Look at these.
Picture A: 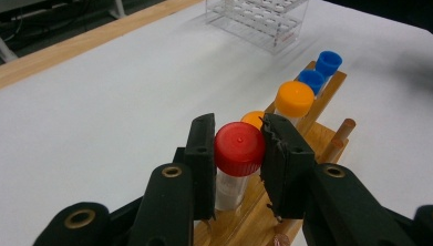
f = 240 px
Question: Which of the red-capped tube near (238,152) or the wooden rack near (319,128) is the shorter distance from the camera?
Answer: the red-capped tube

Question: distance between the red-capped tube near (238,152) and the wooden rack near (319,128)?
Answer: around 0.217 m

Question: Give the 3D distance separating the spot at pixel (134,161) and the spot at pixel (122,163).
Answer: around 0.012 m

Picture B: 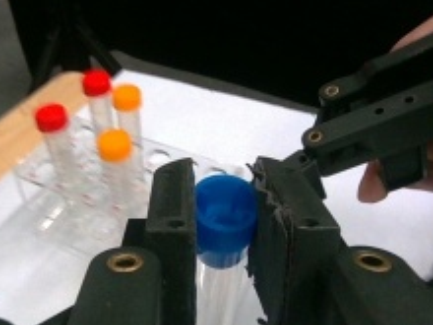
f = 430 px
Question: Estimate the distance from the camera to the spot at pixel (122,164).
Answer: around 0.264 m

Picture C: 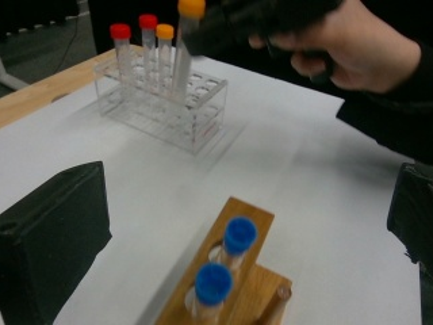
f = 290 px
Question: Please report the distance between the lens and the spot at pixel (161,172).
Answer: around 0.346 m

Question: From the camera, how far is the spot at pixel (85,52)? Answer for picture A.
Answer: around 0.386 m

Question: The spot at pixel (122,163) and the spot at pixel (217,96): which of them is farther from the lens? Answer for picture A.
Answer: the spot at pixel (217,96)

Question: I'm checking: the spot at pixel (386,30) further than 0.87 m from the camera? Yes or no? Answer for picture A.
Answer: no

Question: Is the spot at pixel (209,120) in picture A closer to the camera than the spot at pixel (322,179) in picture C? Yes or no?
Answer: yes

